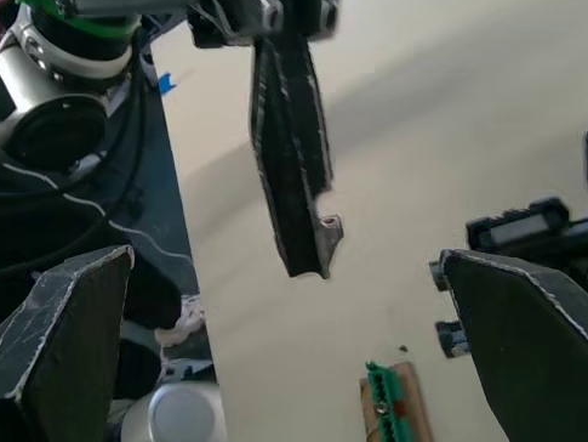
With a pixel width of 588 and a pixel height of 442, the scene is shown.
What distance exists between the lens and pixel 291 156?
0.10 metres

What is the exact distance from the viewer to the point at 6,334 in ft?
0.21

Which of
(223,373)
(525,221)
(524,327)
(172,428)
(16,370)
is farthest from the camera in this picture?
(172,428)

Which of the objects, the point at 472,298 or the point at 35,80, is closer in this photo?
the point at 472,298

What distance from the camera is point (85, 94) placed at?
27.4cm

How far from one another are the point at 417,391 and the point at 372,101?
0.758 ft

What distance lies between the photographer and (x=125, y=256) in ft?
0.34

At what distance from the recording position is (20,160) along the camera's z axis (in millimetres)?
278

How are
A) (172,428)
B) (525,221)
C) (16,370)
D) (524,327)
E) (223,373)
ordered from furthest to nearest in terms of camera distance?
(172,428) → (223,373) → (525,221) → (524,327) → (16,370)

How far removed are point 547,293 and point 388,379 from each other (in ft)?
0.46

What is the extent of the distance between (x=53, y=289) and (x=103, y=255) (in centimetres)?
2.2

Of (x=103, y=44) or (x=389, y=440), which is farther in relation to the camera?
(x=103, y=44)

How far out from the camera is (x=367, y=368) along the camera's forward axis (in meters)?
0.23

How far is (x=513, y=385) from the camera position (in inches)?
3.26

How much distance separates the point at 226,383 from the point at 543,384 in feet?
0.65

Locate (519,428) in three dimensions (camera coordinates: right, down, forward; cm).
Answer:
(3.7, 3.4, 8.2)

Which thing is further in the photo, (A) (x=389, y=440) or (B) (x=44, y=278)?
(A) (x=389, y=440)

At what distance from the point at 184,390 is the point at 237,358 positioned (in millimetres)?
222

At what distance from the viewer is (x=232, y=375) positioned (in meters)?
0.25

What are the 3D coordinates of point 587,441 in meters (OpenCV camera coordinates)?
(0.040, 0.030, 0.068)

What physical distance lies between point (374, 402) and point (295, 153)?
136 millimetres

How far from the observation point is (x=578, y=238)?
0.17m

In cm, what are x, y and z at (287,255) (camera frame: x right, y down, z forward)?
(-0.2, 0.9, 12.0)
